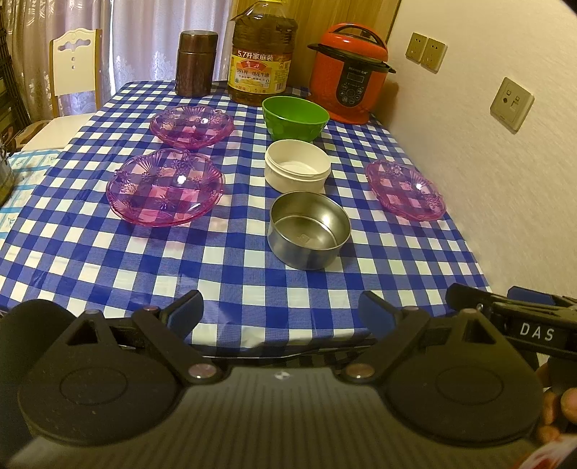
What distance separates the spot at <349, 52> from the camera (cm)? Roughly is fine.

About 58 centimetres

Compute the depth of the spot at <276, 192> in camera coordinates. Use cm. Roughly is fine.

About 45 centimetres

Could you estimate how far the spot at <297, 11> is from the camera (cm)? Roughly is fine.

About 62 centimetres

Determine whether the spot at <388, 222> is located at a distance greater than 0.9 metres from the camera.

No

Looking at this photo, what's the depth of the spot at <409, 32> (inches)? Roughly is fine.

About 23 inches

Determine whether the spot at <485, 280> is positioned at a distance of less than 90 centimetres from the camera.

Yes

